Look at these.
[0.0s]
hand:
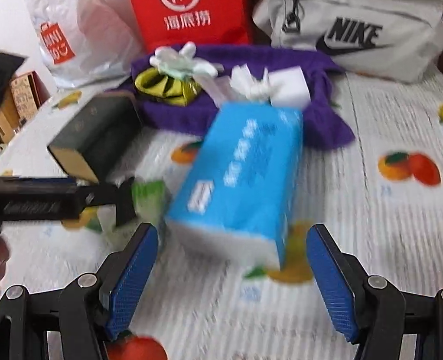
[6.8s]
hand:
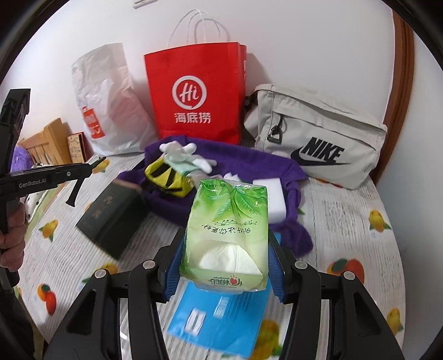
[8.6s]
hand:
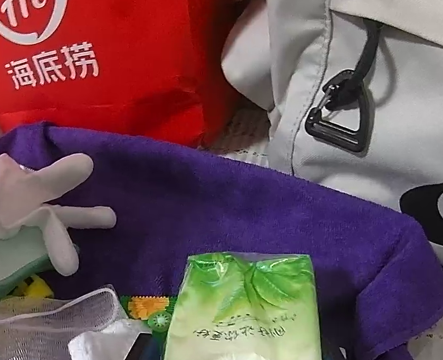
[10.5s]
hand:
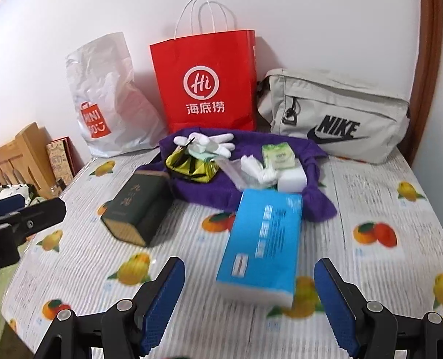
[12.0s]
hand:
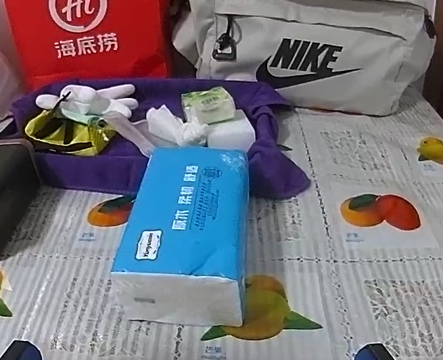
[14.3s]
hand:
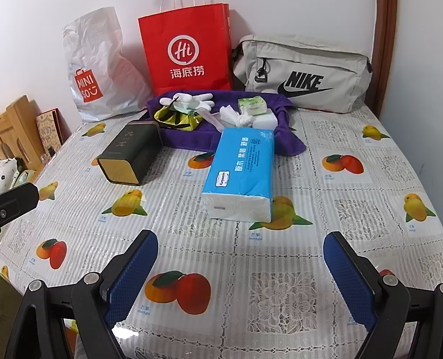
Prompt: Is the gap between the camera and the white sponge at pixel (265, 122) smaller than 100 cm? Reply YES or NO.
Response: YES

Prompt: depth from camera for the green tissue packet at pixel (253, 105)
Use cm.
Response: ~42.8 cm

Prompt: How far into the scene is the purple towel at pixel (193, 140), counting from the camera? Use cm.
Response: ~42.6 cm

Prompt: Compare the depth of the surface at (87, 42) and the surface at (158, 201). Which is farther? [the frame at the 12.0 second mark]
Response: The surface at (87, 42)

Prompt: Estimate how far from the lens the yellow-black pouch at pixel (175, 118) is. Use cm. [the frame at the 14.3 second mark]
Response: ~49.9 cm

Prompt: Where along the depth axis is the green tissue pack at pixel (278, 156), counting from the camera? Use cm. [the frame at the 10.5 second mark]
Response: ~37.9 cm

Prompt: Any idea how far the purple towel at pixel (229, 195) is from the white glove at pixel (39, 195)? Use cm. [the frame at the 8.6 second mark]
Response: ~11.7 cm

